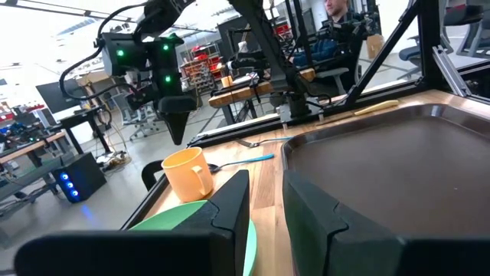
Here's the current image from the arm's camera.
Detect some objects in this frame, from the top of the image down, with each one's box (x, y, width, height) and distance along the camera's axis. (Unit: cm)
- office chair: [313, 31, 53, 64], 180.6 cm
- orange mug: [221, 76, 13, 12], 210.7 cm
- yellow handled utensil: [315, 100, 85, 26], 64.0 cm
- brown tray: [283, 104, 207, 134], 37.4 cm
- black monitor: [14, 113, 24, 14], 363.4 cm
- orange mug: [162, 147, 52, 55], 48.3 cm
- black computer tower: [52, 153, 54, 50], 319.1 cm

